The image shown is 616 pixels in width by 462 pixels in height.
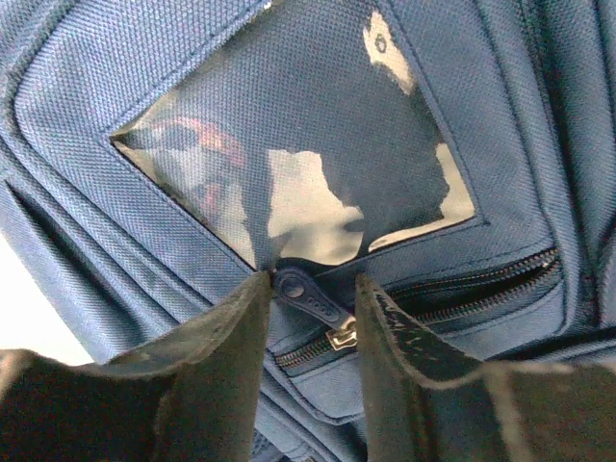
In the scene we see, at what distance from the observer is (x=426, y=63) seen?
0.09 meters

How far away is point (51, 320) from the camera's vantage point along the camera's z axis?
0.675 ft

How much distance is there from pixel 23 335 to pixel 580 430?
0.24m

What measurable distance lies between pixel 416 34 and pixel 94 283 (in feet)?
0.51

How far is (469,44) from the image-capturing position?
0.294ft

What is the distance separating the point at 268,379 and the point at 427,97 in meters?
0.14

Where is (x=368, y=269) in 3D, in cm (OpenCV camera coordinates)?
(2.2, 1.4, 14.7)

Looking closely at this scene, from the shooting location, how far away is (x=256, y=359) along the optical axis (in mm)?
119

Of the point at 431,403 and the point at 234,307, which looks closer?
the point at 431,403

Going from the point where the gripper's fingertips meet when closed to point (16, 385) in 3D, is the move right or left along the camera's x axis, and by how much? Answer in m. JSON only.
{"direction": "left", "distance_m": 0.027}

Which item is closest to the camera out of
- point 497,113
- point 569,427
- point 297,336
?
point 569,427

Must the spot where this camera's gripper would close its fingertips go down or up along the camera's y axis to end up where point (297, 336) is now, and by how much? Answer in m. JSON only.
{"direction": "down", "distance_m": 0.023}

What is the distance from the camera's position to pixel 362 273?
14.1 cm

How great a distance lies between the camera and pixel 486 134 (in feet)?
0.34

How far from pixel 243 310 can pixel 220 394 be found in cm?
2.6

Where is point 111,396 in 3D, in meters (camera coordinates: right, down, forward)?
(-0.021, 0.018, 0.047)

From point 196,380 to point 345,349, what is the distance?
4.16 inches

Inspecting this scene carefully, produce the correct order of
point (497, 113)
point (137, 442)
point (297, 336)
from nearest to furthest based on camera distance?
point (137, 442) → point (497, 113) → point (297, 336)

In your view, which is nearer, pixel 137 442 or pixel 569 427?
pixel 569 427

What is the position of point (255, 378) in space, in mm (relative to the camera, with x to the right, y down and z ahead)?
(-14, 41, 118)

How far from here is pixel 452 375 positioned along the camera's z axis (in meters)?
0.07

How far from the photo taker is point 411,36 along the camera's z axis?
0.294 ft

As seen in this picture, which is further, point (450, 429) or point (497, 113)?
point (497, 113)

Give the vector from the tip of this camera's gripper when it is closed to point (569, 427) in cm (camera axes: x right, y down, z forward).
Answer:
(1.7, -0.3, -11.9)

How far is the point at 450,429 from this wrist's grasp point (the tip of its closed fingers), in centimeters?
10.5

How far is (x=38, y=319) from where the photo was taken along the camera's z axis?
0.21 metres

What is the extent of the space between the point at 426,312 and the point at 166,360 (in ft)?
0.34
